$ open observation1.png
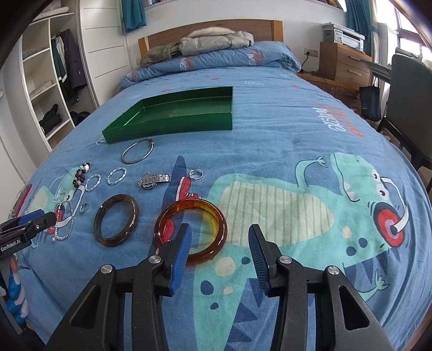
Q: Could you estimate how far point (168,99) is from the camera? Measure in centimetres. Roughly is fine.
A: about 45 centimetres
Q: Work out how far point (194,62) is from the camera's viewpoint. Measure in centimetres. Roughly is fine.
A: about 105 centimetres
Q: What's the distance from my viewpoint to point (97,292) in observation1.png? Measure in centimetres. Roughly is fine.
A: about 5 centimetres
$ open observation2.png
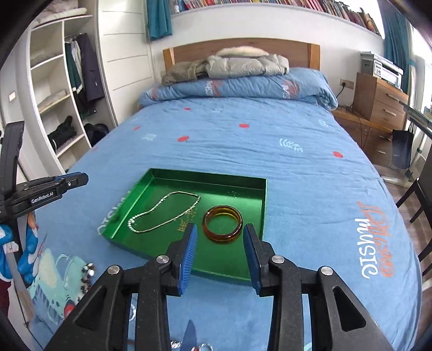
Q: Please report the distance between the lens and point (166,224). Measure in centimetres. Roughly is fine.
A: about 32 centimetres
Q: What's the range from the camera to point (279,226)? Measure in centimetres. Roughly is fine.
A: about 30 centimetres
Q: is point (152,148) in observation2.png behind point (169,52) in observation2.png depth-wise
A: no
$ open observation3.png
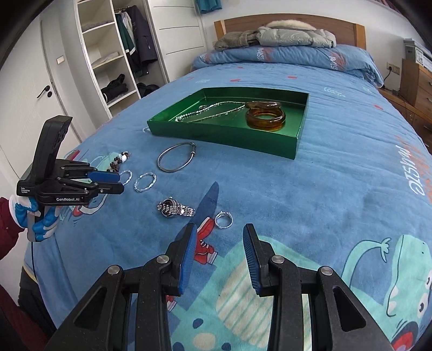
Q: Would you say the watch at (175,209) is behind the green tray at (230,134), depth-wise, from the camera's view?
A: no
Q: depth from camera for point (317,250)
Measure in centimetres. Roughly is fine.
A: about 12 centimetres
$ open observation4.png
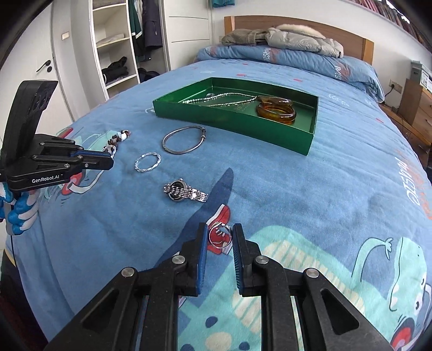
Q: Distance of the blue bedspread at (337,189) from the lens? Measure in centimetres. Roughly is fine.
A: about 16 centimetres
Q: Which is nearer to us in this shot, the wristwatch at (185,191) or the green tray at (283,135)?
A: the wristwatch
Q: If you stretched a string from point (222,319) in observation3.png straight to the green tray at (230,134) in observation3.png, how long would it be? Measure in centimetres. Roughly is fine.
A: about 23 centimetres
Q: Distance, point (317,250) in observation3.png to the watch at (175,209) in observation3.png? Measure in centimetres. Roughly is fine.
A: about 15 centimetres
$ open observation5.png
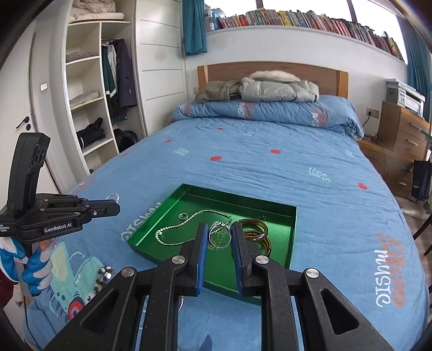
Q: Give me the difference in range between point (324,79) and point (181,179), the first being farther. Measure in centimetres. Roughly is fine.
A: about 56 centimetres
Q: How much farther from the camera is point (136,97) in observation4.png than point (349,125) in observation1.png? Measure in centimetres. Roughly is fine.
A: 16 centimetres
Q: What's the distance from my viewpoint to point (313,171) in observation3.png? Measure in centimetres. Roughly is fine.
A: about 19 centimetres
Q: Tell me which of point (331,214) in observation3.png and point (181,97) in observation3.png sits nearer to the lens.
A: point (331,214) in observation3.png
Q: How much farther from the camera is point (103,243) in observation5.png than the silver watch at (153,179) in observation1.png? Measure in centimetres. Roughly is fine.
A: 10 centimetres
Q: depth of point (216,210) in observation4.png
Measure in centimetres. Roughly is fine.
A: about 16 centimetres
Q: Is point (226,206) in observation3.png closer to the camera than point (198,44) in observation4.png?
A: yes
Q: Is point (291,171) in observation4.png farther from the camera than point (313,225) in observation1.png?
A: yes
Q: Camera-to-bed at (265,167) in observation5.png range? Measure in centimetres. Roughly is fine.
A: about 56 centimetres
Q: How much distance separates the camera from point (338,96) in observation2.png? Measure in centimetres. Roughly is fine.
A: about 121 centimetres
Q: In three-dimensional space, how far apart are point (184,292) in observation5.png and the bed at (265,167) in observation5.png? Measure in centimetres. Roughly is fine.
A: about 54 centimetres
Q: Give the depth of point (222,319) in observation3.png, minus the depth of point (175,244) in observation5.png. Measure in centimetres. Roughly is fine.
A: -21 centimetres
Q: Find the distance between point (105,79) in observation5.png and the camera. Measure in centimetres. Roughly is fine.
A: about 93 centimetres
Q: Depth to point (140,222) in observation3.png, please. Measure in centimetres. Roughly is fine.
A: about 19 centimetres
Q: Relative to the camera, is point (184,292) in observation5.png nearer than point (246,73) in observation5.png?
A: yes
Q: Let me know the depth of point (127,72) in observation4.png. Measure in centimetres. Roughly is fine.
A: about 106 centimetres
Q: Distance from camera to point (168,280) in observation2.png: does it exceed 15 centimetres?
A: no
